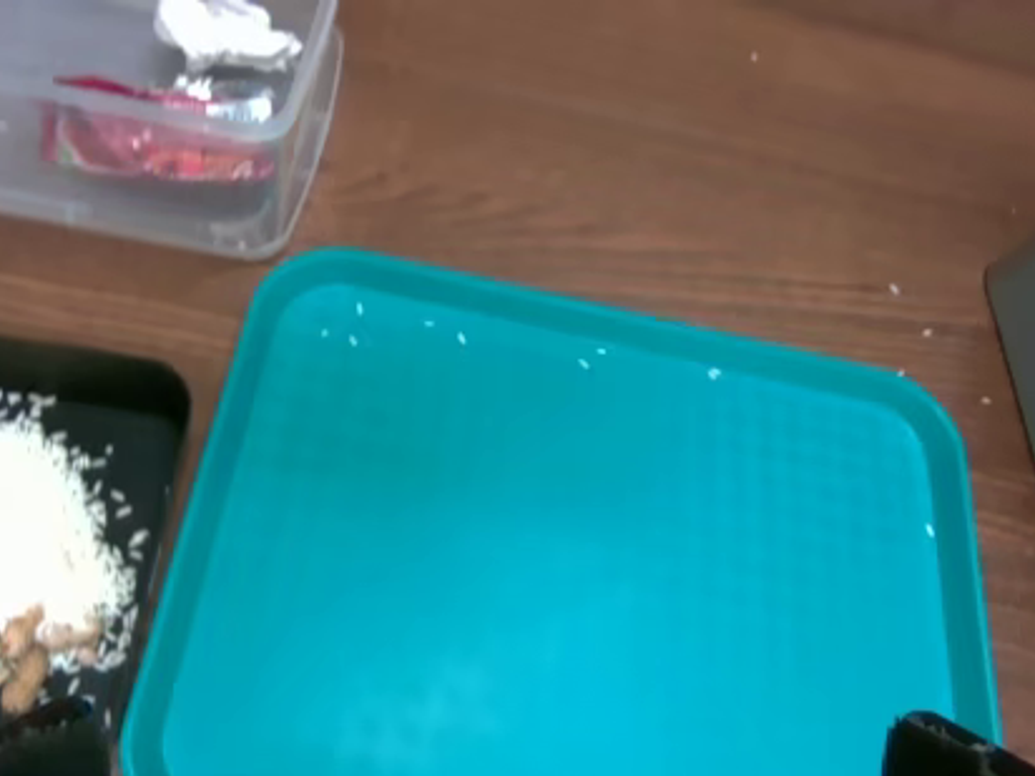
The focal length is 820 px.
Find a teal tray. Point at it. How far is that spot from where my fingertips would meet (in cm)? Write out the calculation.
Where the fingertips would meet: pixel (489, 743), depth ≈ 9.5 cm
Teal tray: pixel (571, 603), depth ≈ 40.3 cm
Forward = object depth − fingertip depth = 40.3 − 9.5 = 30.8 cm
Right of the fingertips ≈ 3.7 cm
Down from the fingertips ≈ 4.0 cm
Straight-line distance = √(forward² + right² + down²) = √(30.8² + 3.7² + 4.0²) = 31.3 cm
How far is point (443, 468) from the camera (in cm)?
41.8
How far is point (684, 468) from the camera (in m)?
0.447
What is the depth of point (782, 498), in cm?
45.2
